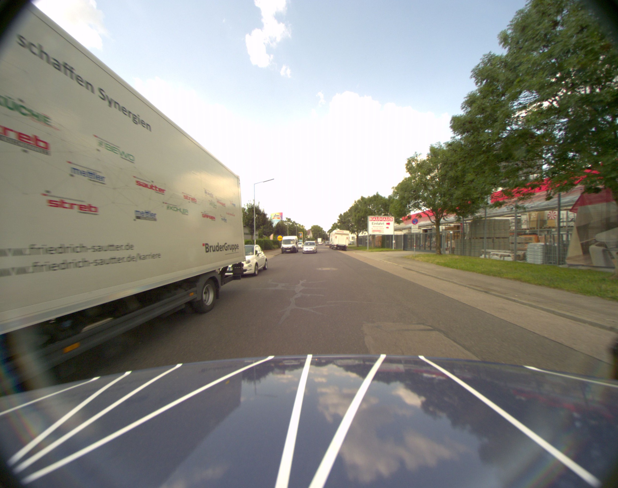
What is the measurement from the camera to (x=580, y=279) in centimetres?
808

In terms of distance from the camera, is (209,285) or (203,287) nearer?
(203,287)

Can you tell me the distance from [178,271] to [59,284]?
1727mm

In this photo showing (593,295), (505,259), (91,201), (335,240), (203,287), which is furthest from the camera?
(335,240)

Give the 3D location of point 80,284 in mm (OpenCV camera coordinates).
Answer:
(-2301, 385, 2178)

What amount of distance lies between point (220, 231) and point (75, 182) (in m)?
3.28

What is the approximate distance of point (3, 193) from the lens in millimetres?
1674

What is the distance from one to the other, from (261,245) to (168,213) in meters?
32.4

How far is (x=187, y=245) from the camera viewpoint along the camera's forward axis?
3.98 metres

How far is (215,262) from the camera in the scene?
16.7 ft

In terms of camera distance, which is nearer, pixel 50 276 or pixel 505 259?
pixel 50 276

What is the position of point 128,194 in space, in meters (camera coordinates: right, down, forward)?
(-2.34, -0.67, 2.79)

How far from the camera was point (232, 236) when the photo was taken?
6213 mm

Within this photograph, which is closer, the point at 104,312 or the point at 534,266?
the point at 104,312

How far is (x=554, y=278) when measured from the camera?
863 cm

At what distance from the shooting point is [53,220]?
1.98 metres

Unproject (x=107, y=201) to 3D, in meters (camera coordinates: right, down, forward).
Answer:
(-2.34, -0.52, 2.50)

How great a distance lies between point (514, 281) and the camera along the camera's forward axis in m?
8.75

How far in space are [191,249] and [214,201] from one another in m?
1.54

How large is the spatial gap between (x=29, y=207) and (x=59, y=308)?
2.98 feet

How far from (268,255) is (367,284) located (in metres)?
19.0

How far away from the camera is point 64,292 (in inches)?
79.7

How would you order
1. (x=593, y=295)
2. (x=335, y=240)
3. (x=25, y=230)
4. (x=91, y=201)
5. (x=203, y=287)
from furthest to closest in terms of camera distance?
(x=335, y=240) → (x=593, y=295) → (x=203, y=287) → (x=91, y=201) → (x=25, y=230)
